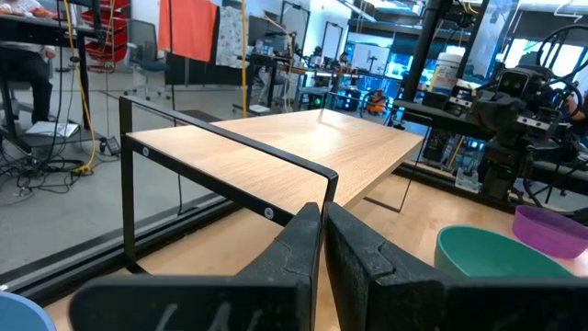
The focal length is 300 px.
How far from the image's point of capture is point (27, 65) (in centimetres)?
194.0

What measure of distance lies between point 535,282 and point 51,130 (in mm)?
2806

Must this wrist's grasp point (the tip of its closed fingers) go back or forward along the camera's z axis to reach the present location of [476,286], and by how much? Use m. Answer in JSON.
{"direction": "back", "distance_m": 0.075}

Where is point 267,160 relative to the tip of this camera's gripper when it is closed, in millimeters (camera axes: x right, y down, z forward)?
(-36, -26, 160)

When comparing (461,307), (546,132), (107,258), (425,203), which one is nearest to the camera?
(461,307)

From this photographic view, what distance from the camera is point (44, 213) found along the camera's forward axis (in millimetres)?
1594

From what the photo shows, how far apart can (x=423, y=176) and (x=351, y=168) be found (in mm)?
537

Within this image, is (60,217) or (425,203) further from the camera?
(60,217)

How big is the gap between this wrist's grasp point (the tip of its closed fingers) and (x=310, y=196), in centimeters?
10.8

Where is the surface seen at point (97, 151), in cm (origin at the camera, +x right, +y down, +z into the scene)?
(-161.5, -14.1, 239.9)

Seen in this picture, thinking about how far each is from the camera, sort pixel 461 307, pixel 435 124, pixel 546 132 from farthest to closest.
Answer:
1. pixel 435 124
2. pixel 546 132
3. pixel 461 307

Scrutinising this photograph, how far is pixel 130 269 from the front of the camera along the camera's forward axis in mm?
301

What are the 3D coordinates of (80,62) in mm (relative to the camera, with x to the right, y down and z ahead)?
(-1537, -757, 2093)

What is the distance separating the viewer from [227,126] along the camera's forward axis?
1.140 ft

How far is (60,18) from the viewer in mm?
1847

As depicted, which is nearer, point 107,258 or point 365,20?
point 107,258

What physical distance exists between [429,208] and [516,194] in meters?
0.269

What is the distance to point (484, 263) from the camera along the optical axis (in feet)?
1.262

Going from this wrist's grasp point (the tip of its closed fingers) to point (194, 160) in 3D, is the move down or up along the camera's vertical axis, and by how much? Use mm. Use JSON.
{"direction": "up", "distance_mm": 26}

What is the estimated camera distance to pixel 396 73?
4047mm

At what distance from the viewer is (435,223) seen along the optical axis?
0.545 m

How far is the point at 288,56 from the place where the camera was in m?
3.486

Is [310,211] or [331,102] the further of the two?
[331,102]

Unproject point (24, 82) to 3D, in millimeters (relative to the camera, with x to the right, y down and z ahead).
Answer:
(-1859, -589, 2013)

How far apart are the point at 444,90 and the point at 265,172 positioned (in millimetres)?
1072

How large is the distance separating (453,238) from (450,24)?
1103 millimetres

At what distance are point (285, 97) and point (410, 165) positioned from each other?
9.650 ft
